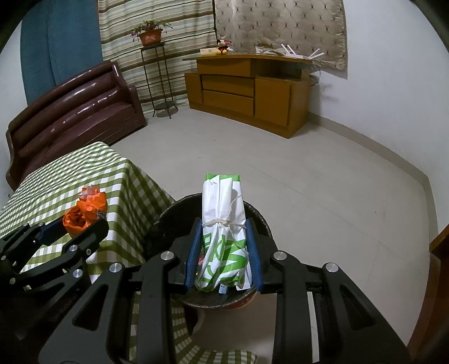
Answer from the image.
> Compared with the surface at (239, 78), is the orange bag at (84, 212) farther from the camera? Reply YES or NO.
NO
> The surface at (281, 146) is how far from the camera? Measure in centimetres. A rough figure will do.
Maybe 128 cm.
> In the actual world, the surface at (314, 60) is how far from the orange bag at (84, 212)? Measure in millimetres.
About 1741 mm, straight-line.
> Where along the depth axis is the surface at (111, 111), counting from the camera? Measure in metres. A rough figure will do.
Close to 1.47 m.
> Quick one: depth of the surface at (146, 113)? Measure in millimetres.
Around 1959 mm.
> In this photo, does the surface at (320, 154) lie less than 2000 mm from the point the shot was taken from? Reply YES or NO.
YES
